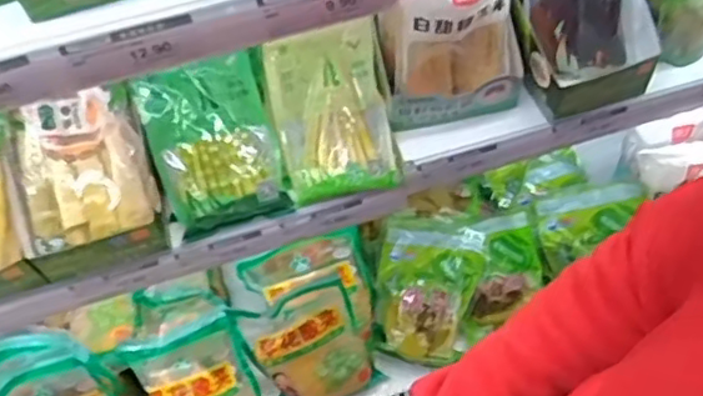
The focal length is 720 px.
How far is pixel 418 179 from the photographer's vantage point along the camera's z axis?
32.89 inches

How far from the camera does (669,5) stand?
2.624 feet

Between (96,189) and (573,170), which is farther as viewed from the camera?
(573,170)

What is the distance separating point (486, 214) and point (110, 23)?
2.286 ft

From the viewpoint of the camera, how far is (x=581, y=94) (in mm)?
810

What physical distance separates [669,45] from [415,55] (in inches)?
12.52

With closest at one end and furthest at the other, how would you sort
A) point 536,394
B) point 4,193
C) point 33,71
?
point 536,394 → point 33,71 → point 4,193

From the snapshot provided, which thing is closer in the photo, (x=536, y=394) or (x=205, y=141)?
(x=536, y=394)

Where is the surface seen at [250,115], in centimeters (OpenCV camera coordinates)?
(-11.6, -9.5, 84.9)

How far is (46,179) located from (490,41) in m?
0.50

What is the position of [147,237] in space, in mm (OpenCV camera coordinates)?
(-222, 44, 813)

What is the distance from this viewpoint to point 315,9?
584 mm

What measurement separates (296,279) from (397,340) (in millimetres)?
173

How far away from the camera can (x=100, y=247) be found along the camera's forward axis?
799 millimetres

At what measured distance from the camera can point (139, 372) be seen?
1.01m

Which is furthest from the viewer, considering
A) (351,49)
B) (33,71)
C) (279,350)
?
(279,350)

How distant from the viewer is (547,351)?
501mm

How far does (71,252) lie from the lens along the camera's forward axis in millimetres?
793

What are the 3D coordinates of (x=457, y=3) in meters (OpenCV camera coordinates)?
(0.106, -0.193, 0.713)

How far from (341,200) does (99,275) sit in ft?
0.92

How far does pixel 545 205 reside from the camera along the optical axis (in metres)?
1.08

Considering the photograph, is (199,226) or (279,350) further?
(279,350)

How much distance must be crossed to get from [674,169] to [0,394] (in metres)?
0.95
